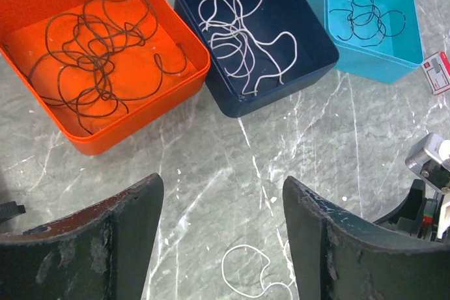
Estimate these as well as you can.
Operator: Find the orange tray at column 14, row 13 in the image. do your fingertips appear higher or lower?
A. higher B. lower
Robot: B. lower
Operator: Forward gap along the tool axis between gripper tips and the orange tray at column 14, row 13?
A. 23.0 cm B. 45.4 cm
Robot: A. 23.0 cm
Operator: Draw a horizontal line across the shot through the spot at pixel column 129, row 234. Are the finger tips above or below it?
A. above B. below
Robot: A. above
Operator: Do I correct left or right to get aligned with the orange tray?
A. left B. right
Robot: A. left
